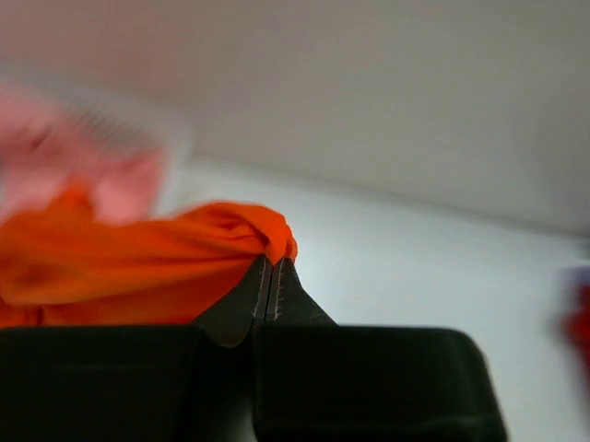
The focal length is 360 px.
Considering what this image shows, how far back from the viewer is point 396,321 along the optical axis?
1.619 ft

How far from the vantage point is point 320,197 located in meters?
0.522

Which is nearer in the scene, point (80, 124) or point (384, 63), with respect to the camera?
point (384, 63)

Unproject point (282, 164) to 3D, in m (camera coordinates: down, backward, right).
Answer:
(-0.086, -0.519, -0.008)

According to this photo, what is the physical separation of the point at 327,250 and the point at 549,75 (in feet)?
1.003

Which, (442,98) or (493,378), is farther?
(493,378)

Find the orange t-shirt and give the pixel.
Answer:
[139, 259]

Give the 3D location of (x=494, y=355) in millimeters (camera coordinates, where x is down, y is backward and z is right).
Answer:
(188, -513, 296)

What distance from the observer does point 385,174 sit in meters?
0.515

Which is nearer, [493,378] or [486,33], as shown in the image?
[486,33]

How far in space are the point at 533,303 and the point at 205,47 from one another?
0.584 m

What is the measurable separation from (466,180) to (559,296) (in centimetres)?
26.2

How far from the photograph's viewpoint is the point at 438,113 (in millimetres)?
387

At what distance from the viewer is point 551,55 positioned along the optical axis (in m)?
0.300

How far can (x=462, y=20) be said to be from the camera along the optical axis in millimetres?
281

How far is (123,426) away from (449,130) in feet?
1.464

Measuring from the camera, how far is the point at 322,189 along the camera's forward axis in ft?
1.729

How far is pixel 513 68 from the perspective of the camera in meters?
0.317
